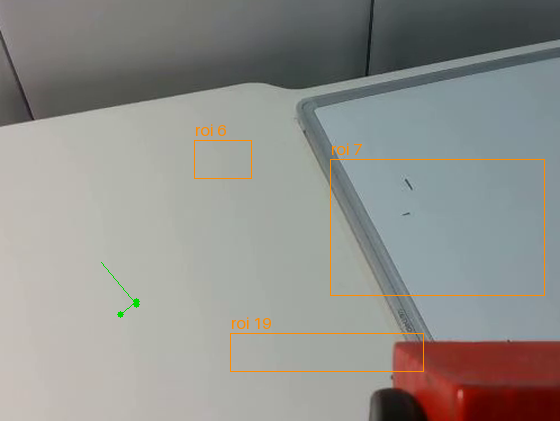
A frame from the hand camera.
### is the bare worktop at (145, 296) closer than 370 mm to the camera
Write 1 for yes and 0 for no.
0

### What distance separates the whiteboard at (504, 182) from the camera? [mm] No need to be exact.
About 650 mm.

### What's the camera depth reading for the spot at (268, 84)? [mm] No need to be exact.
About 787 mm.

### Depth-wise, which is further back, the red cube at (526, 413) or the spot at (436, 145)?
The spot at (436, 145).

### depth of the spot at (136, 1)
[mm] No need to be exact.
About 753 mm.

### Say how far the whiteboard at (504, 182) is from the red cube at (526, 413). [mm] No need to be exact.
About 583 mm.

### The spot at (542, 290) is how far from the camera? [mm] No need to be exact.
About 560 mm.

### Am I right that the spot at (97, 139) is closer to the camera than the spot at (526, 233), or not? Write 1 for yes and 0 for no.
0

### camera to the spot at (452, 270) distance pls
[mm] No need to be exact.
About 579 mm.

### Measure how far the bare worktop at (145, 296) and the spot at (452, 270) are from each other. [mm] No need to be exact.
About 259 mm.

